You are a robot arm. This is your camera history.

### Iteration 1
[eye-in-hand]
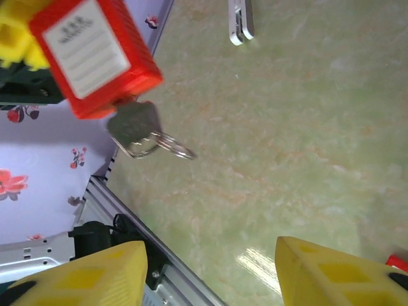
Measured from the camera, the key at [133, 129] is 10.8 cm away.
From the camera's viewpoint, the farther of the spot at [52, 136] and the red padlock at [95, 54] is the spot at [52, 136].
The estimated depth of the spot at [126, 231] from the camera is 56.1 cm.

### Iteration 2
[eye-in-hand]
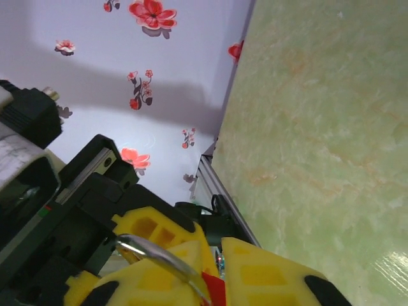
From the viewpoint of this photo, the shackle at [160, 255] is 7.2 cm away.
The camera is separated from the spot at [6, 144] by 6.1 cm.
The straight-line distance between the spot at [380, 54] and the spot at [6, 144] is 32.2 cm.
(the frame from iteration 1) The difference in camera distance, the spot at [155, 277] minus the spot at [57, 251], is 7.9 cm.
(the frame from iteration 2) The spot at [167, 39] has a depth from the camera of 65.3 cm.
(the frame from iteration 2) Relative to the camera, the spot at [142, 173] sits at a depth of 77.7 cm.
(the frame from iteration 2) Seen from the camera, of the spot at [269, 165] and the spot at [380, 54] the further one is the spot at [269, 165].
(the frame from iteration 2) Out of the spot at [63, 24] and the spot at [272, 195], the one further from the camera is the spot at [63, 24].
